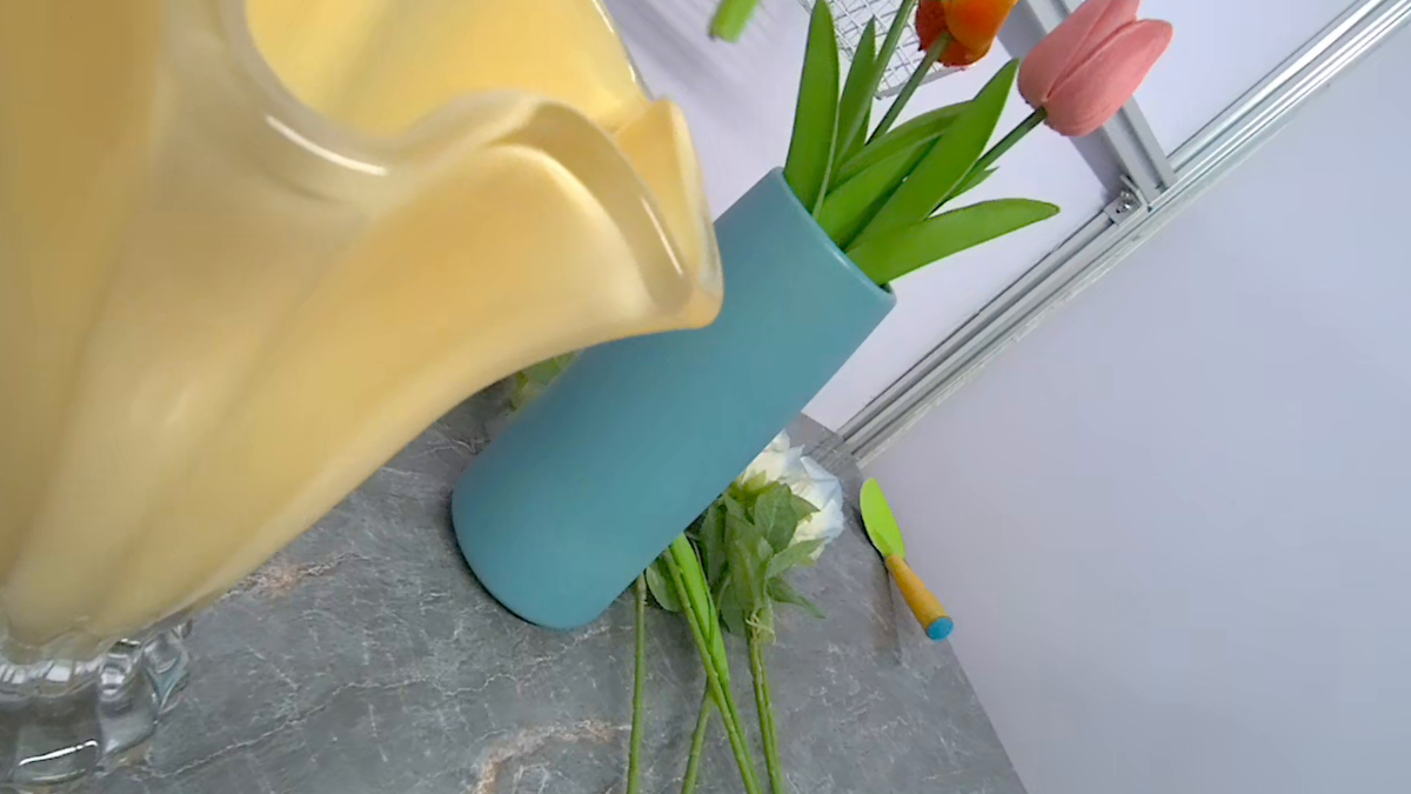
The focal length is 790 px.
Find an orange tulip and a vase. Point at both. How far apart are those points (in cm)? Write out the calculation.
Orange tulip: at (967, 17), depth: about 30.5 cm
Vase: at (606, 467), depth: about 34.4 cm
Difference across the image: about 21.2 cm
Depth difference = 34.4 - 30.5 = 3.9 cm
Straight-line distance = sqrt(difference across the image^2 + depth difference^2) = sqrt(21.2^2 + 3.9^2) = 21.6 cm
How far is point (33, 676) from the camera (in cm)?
21.4
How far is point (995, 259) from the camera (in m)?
0.846
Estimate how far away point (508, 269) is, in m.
0.119
